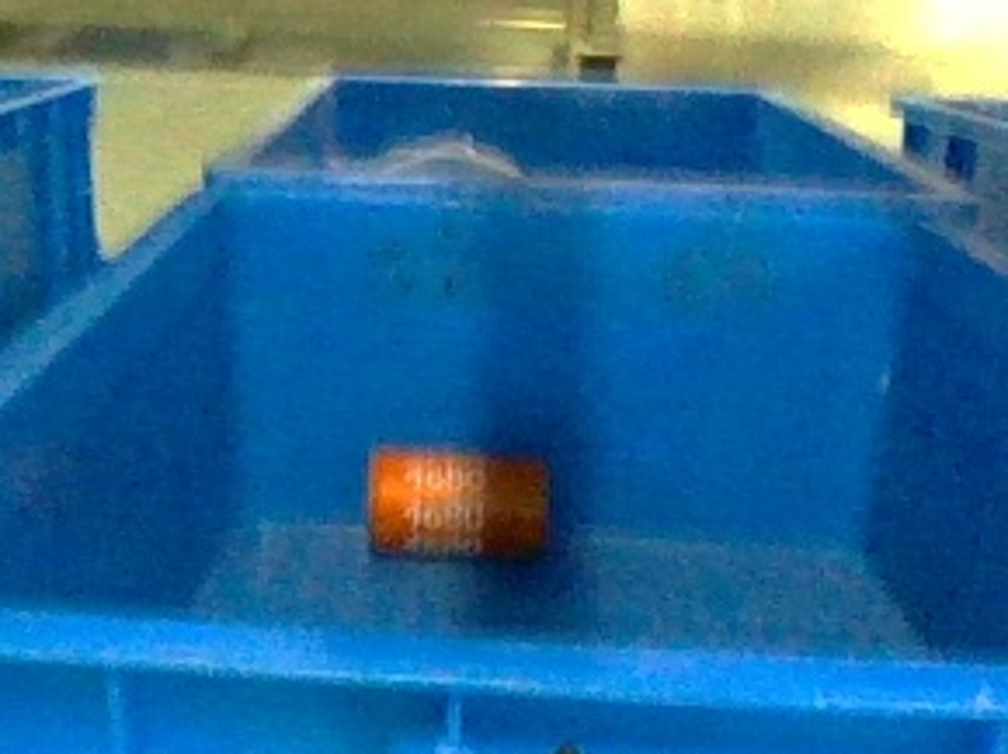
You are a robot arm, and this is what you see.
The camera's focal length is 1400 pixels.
If I'm looking through this camera, how far away is the small orange label at column 436, row 502? No need to be exact. 608 millimetres
How much is the width of the small orange label at column 436, row 502? No need to be exact. 44 millimetres
What would a ruler say the small orange label at column 436, row 502 is, lengthwise? No need to be exact. 77 millimetres
